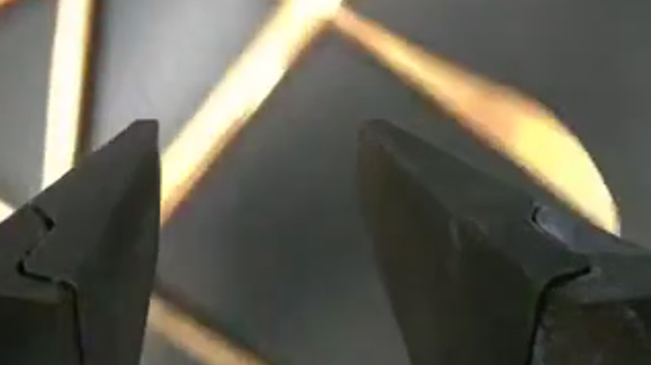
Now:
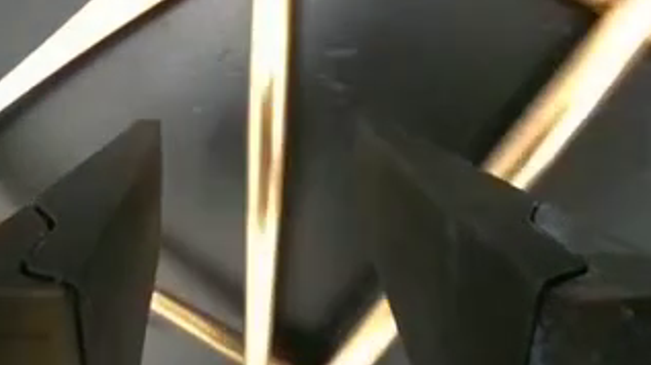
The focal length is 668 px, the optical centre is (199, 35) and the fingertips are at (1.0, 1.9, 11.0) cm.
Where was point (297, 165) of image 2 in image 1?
[91, 117]
